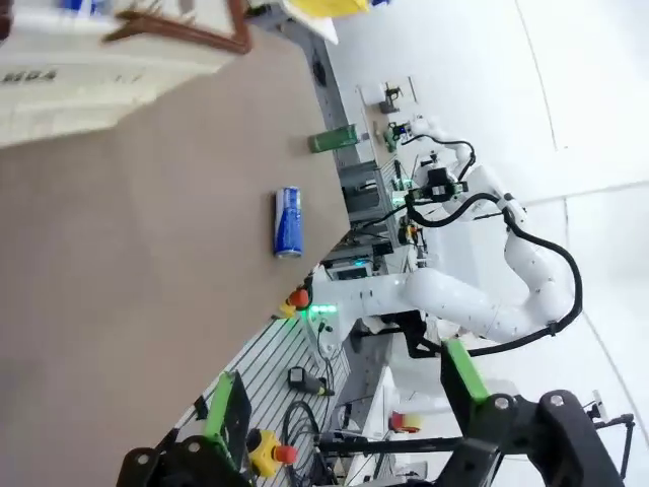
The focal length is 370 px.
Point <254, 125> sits 684mm from the camera.
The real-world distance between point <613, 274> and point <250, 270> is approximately 4718mm.
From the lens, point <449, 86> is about 3772mm away.
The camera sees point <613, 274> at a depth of 3557mm.
